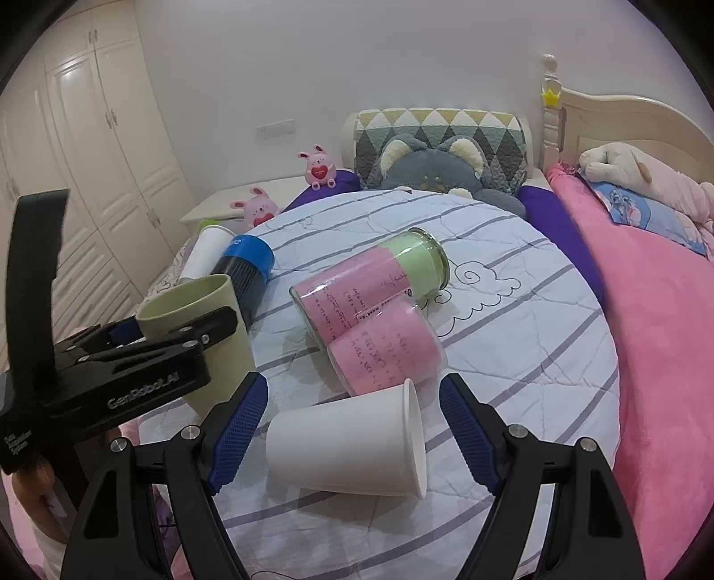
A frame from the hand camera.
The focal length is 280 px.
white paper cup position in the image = x=348, y=446
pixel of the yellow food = Yellow food not found.
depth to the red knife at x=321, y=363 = Red knife not found.
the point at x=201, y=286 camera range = 19cm.
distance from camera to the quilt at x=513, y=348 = 21cm.
